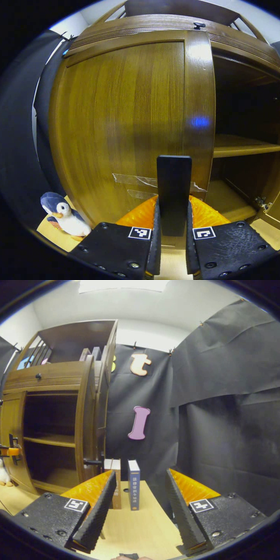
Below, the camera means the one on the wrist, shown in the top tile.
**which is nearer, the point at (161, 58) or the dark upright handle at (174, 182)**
The dark upright handle at (174, 182)

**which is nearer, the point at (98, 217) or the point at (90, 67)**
The point at (90, 67)

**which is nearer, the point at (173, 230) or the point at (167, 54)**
The point at (173, 230)

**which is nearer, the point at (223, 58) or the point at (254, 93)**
The point at (223, 58)

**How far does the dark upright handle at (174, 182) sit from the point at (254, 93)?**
About 41.2 centimetres

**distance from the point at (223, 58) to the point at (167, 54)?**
About 11.9 centimetres

